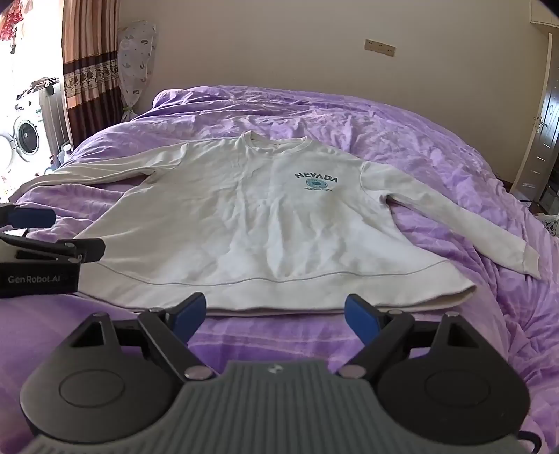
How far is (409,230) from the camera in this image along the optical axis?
1.442ft

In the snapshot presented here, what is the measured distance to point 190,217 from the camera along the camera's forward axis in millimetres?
432

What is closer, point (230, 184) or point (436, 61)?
point (230, 184)

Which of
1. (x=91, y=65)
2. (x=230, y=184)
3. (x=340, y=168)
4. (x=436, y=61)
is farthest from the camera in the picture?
(x=436, y=61)

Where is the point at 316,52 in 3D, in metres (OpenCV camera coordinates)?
(0.318, -1.435, 1.684)

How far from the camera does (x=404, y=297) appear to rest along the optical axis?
211mm

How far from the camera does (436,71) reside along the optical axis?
159.9 cm

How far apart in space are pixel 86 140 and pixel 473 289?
967 millimetres

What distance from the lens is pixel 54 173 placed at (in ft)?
1.429

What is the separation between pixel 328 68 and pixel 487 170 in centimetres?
152.0

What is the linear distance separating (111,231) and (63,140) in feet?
7.058

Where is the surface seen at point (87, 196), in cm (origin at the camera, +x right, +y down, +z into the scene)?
(-38.1, -7.7, 42.5)

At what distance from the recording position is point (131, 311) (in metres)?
0.221

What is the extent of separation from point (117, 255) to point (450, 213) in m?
0.644

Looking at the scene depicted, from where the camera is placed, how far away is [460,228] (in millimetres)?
462

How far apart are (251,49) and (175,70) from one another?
66.6 cm

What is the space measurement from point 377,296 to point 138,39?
2.356 metres

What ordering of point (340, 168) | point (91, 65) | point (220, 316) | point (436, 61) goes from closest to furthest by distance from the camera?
1. point (220, 316)
2. point (340, 168)
3. point (91, 65)
4. point (436, 61)

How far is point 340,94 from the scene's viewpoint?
188.1cm

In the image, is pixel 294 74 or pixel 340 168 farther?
pixel 294 74

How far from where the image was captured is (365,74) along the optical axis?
5.753ft

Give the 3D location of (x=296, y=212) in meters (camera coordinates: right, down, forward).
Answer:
(0.035, -0.039, 0.456)

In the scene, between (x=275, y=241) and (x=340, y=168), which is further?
(x=340, y=168)
